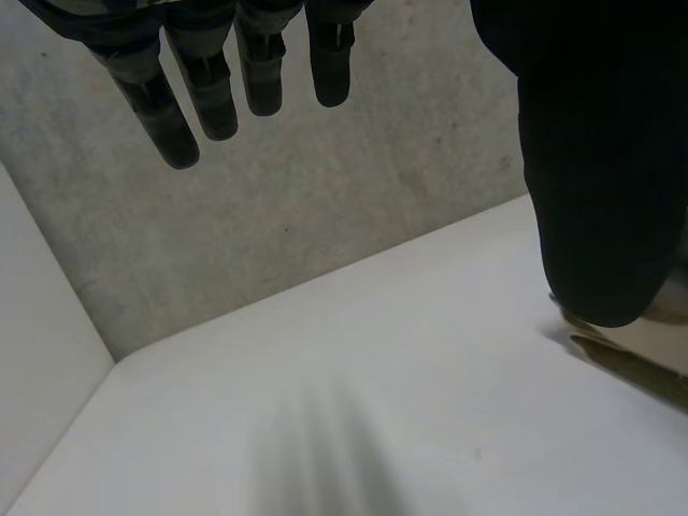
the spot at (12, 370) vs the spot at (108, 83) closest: The spot at (12, 370).
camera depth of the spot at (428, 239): 0.746 metres.
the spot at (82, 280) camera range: 0.690 metres.
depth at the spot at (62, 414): 0.533 metres.
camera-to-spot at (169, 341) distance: 0.714 metres.
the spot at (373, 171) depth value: 0.743 metres.
